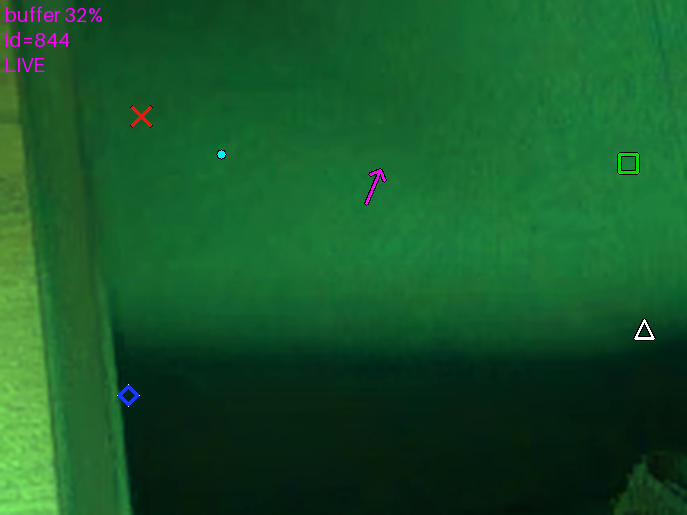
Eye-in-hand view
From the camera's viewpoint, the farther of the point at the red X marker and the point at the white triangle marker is the point at the white triangle marker.
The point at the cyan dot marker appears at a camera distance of 10 inches.
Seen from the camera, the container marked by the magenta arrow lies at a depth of 11 inches.
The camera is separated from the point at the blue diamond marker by 10 inches.
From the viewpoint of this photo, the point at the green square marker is 12 inches away.
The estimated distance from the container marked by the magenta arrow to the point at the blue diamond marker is 3 inches.
